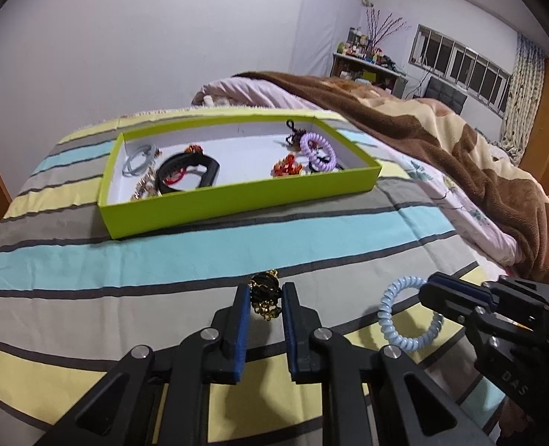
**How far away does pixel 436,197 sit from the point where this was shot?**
Roughly 0.421 m

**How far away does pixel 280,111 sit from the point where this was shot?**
Roughly 0.410 m

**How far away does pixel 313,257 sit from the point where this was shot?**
Roughly 0.175 m

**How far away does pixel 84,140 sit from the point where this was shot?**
Roughly 0.270 m

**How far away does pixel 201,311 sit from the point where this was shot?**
Roughly 0.131 m

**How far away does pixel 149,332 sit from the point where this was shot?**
Roughly 0.113 m

